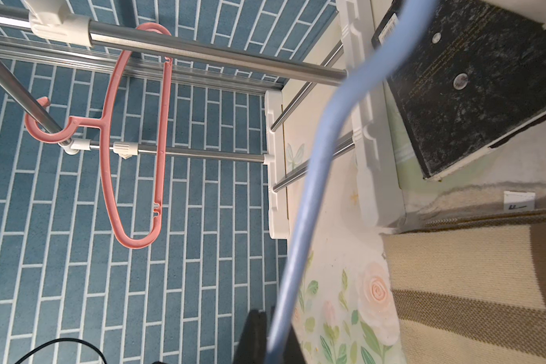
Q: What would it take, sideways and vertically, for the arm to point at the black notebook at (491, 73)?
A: Right by 206 mm, then up by 53 mm.
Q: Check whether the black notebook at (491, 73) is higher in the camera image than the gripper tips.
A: Yes.
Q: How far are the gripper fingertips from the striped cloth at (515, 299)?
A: ~228 mm.
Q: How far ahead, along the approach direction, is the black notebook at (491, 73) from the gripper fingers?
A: ~189 mm.
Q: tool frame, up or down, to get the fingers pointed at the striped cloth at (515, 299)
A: Down.
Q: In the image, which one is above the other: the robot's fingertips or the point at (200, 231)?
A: The point at (200, 231).
